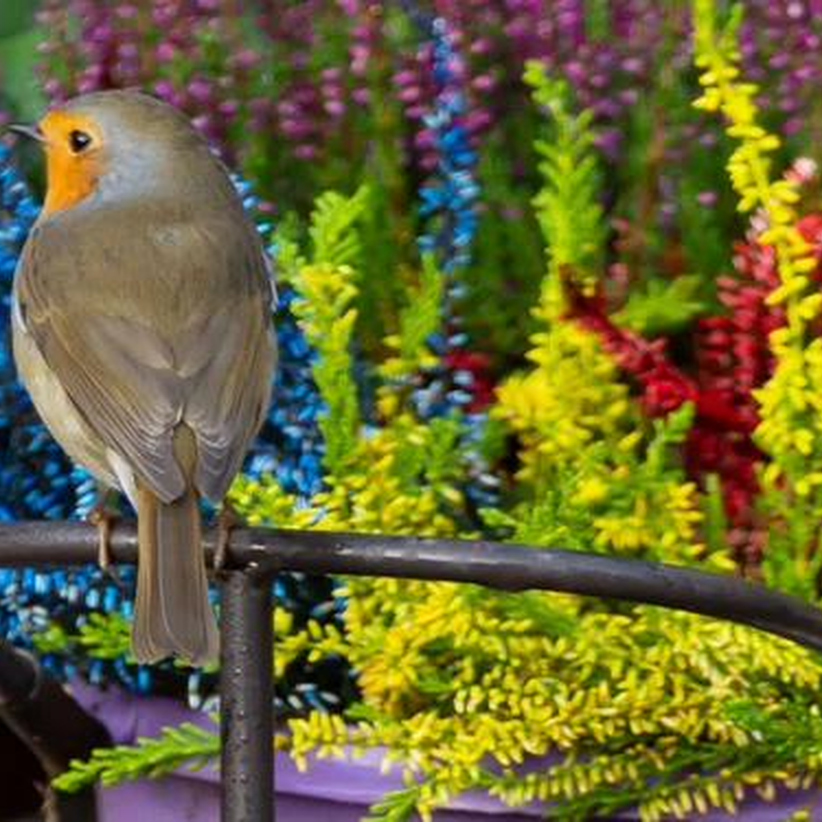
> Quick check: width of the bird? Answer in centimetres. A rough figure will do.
6
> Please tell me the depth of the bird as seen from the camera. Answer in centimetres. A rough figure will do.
67
